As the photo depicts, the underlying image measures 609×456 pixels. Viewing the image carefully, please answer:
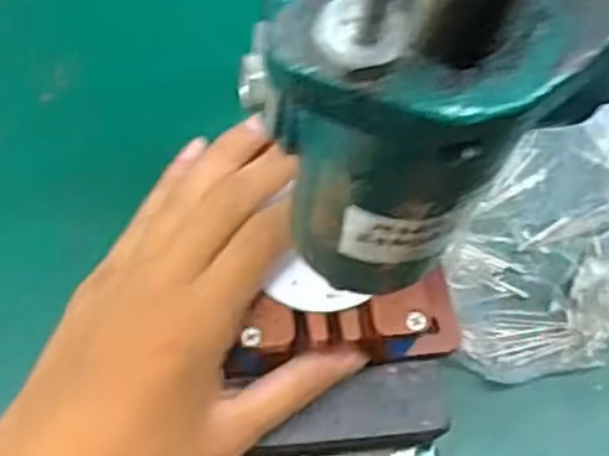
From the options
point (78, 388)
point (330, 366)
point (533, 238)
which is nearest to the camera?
point (78, 388)

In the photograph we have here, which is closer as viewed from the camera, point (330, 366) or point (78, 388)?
point (78, 388)

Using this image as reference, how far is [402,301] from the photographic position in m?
0.30

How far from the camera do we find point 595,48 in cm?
15.2

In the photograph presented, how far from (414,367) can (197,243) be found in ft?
0.35

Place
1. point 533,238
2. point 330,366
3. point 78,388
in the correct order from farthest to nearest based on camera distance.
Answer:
point 533,238 > point 330,366 > point 78,388

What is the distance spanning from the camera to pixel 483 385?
15.82 inches

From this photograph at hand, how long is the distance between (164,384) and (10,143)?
0.23 meters

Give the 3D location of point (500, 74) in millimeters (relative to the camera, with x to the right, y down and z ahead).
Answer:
(34, -28, 149)

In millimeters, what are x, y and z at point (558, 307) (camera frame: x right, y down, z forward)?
(122, 39, 412)

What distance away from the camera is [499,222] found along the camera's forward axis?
0.44 m

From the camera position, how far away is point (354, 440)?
333mm

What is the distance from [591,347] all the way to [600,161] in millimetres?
103

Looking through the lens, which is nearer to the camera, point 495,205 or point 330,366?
point 330,366

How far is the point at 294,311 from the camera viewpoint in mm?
299

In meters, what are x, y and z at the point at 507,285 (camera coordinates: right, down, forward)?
(0.100, 0.029, 0.422)

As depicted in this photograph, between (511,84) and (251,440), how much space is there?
19.9 cm

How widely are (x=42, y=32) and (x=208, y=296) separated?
257mm

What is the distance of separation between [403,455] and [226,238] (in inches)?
5.20

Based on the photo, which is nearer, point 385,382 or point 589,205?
point 385,382

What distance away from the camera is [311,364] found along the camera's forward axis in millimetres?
313

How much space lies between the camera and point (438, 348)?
13.24 inches

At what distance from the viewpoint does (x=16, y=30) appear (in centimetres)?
46.2
